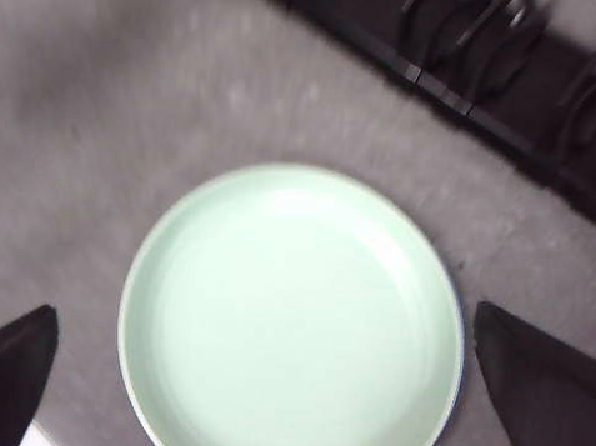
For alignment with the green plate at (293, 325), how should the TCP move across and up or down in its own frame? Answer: 18 mm right and 144 mm down
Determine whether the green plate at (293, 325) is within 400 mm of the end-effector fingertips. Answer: yes
